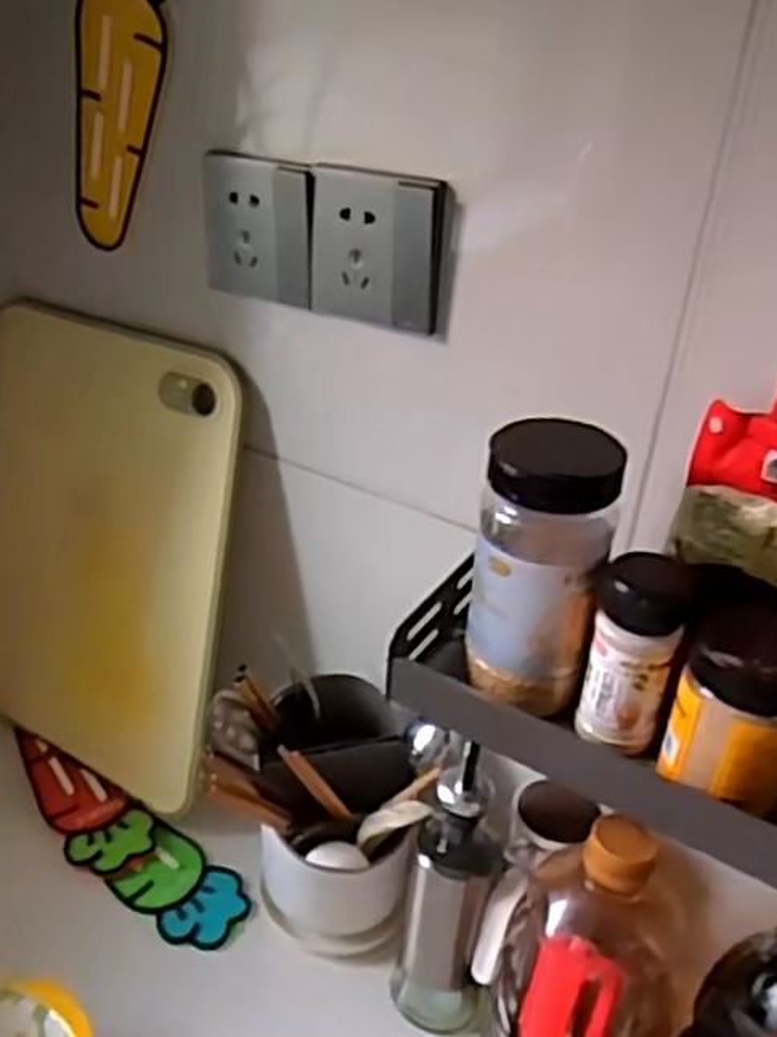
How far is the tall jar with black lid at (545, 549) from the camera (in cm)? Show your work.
Edge pixels: (562, 418), (520, 709)
True size ≈ 15.3 cm
Size in the image = √((562 − 520)² + (709 − 418)²) = 294 px
Focal length ≈ 1000 px
Depth = focal length × true size ÷ size in the image = 1000 × 15.3 ÷ 294 = 52.0 cm
